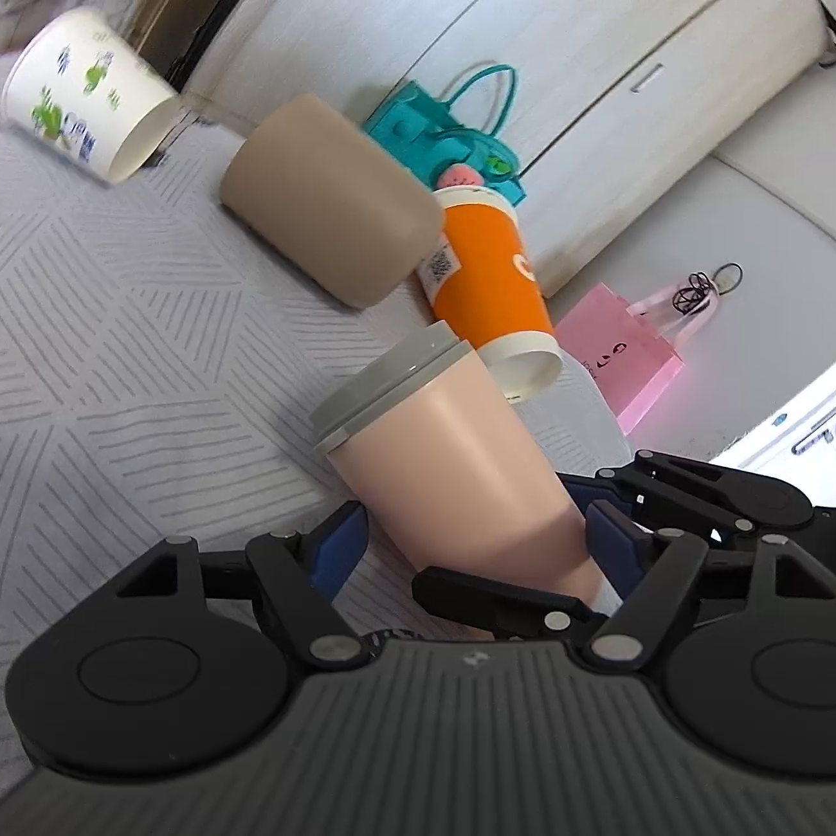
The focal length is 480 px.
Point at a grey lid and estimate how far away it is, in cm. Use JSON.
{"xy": [390, 382], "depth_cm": 13.2}
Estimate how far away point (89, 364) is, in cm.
11.5
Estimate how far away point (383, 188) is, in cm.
20.7
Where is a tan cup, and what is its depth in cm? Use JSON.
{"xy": [332, 200], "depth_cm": 19.7}
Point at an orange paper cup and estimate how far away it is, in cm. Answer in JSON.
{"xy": [490, 283], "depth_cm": 27.3}
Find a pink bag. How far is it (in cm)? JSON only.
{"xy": [622, 361], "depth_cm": 97.0}
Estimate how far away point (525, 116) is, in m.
0.865
